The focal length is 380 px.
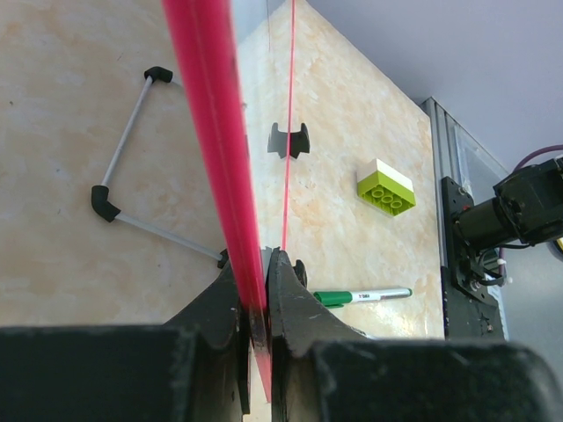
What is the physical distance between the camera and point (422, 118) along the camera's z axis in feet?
2.245

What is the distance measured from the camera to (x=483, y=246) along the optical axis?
0.532 m

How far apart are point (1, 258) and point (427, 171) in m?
0.558

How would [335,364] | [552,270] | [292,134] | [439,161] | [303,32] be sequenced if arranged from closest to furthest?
1. [335,364]
2. [292,134]
3. [303,32]
4. [439,161]
5. [552,270]

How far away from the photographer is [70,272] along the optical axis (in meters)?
0.219

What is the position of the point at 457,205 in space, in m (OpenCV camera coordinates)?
(0.265, -0.009, 0.589)

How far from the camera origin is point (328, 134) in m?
0.466

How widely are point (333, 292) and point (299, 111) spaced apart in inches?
8.67

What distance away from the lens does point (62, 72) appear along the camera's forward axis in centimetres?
27.2

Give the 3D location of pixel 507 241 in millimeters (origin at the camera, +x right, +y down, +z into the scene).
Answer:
(294, 40, 511)

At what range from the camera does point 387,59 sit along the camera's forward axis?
0.711 metres

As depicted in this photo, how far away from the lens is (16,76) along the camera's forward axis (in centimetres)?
24.7

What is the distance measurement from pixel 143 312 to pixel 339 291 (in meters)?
0.189

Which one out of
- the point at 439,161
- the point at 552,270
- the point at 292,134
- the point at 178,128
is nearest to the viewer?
the point at 178,128

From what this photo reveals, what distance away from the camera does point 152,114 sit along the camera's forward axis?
309 mm

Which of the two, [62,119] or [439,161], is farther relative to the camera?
[439,161]

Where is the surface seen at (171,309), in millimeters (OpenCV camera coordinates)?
(-73, 66, 249)

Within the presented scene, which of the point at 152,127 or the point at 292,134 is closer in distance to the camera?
the point at 152,127

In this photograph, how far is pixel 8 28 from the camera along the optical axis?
0.258 meters

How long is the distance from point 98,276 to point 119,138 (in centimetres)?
10.8

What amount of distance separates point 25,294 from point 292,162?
0.269m

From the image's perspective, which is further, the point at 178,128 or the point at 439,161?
the point at 439,161

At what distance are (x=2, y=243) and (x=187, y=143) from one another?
159mm
